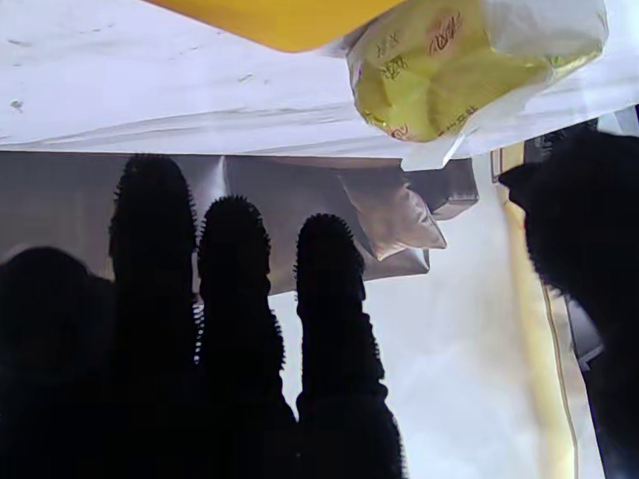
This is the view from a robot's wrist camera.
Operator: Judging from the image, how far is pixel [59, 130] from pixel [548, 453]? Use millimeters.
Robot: 1028 millimeters
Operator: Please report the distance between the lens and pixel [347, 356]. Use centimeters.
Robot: 11.2 centimeters
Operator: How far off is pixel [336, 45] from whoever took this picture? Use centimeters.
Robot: 36.0 centimeters
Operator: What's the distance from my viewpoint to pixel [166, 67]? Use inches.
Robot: 12.9 inches
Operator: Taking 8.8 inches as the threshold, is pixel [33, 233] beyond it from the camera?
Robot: yes
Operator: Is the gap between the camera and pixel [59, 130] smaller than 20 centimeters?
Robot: no
